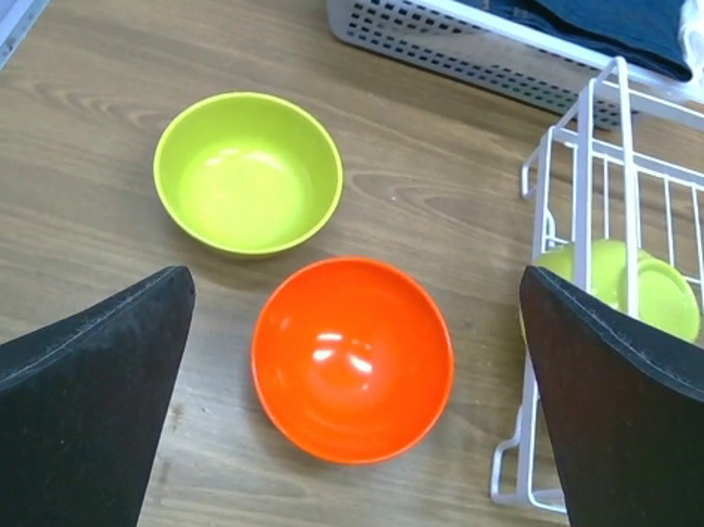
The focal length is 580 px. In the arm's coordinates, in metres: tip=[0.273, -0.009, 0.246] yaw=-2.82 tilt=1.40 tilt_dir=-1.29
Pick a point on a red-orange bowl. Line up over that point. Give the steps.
Red-orange bowl: pixel (352, 346)
Spot straight below the gripper: (277, 409)
Offset right in the picture ≈ 0.044 m
Offset up in the picture ≈ 0.043 m
Picture right, in the arm's axes = (cos(yaw), sin(yaw)) = (cos(-2.82), sin(-2.82)) = (-0.949, -0.316)
Picture up, in the arm's axes = (-sin(yaw), cos(yaw)) = (0.316, -0.949)
Move = offset right * picture right + offset up * picture up = 0.044 * (-0.949, -0.316) + 0.043 * (0.316, -0.949) = (-0.028, -0.055) m
Goal = tip + move = (0.273, -0.009) + (-0.028, -0.055) = (0.245, -0.064) m
Distance to move = sqrt((-0.028)^2 + (-0.055)^2) = 0.062 m
Lined up before the move (within 0.02 m)? 0.062 >= 0.02, so no
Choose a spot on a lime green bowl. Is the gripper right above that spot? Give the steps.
Lime green bowl: pixel (249, 171)
Spot straight below the gripper: (277, 409)
Offset right in the picture ≈ -0.029 m
Offset up in the picture ≈ 0.162 m
Picture right, in the arm's axes = (cos(yaw), sin(yaw)) = (cos(-2.82), sin(-2.82)) = (-0.949, -0.316)
Picture up, in the arm's axes = (-sin(yaw), cos(yaw)) = (0.316, -0.949)
Move = offset right * picture right + offset up * picture up = -0.029 * (-0.949, -0.316) + 0.162 * (0.316, -0.949) = (0.079, -0.145) m
Goal = tip + move = (0.273, -0.009) + (0.079, -0.145) = (0.352, -0.154) m
Distance to move = sqrt(0.079^2 + (-0.145)^2) = 0.165 m
Lined up (within 0.02 m)? 0.165 >= 0.02, so no
